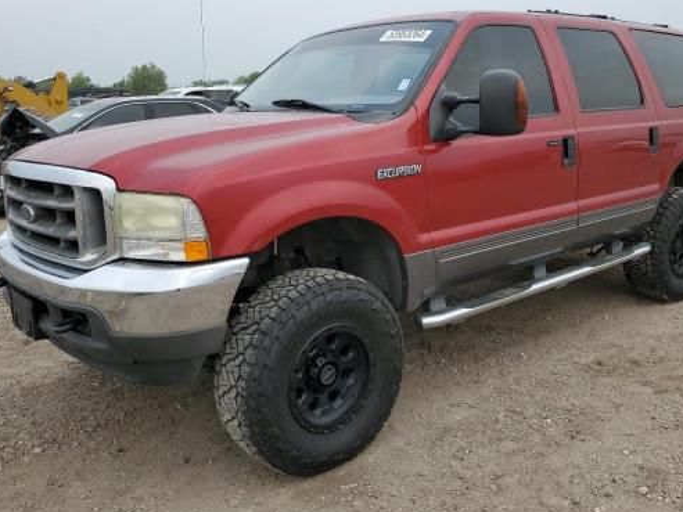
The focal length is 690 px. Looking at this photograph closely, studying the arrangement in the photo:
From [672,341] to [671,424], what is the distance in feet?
3.76

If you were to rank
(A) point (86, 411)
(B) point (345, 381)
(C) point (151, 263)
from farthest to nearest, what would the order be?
(A) point (86, 411) > (B) point (345, 381) > (C) point (151, 263)

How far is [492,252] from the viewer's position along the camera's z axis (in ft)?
11.8

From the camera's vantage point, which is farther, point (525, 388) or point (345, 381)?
point (525, 388)

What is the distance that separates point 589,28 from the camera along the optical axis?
4258 millimetres

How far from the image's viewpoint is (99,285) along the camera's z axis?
2.55 m

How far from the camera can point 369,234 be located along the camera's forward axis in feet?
10.5

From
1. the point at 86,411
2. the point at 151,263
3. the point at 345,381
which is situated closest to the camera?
the point at 151,263

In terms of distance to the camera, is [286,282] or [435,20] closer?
[286,282]

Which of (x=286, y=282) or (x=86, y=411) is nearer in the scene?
(x=286, y=282)

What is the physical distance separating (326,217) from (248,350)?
2.11 feet

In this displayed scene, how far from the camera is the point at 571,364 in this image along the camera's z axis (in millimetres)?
3988

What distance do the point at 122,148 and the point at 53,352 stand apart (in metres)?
2.12

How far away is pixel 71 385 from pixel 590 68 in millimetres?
3546

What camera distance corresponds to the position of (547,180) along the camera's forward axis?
3796 mm

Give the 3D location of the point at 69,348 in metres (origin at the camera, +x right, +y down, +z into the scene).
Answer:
(-1.08, 0.36, 2.80)

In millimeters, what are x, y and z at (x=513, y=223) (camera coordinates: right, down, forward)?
(913, -173, 3652)

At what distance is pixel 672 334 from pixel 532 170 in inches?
62.6

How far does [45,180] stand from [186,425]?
1.37 m

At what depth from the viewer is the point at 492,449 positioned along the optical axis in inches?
123

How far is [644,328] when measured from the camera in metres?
4.48

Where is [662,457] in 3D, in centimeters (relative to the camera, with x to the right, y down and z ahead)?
(139, 87, 298)

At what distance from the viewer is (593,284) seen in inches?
216
